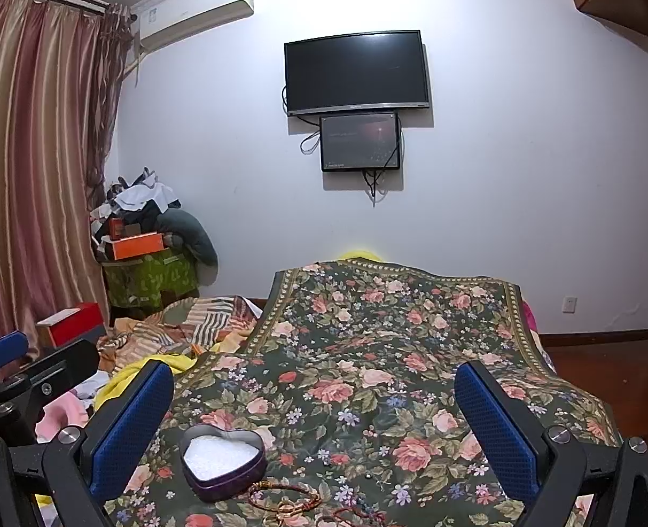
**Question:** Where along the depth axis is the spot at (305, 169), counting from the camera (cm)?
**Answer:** Roughly 171.9 centimetres.

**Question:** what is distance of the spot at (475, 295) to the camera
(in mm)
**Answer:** Roughly 894 millimetres.

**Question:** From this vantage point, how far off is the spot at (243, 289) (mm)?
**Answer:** Roughly 1982 millimetres.

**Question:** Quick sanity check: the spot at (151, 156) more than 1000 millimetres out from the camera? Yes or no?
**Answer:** Yes.

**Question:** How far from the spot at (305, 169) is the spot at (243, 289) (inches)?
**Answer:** Roughly 32.1 inches.

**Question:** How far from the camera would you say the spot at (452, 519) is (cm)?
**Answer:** Roughly 21.1 centimetres.

